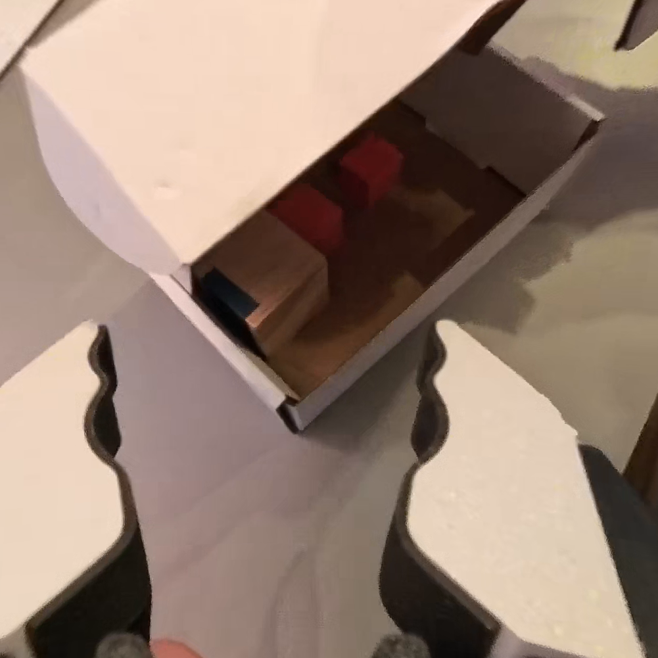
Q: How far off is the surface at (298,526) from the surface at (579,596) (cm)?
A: About 15 cm
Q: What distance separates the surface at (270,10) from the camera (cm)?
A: About 11 cm
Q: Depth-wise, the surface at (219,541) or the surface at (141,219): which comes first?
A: The surface at (141,219)
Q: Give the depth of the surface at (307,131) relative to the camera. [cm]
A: About 11 cm
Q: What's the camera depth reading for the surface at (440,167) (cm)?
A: About 26 cm
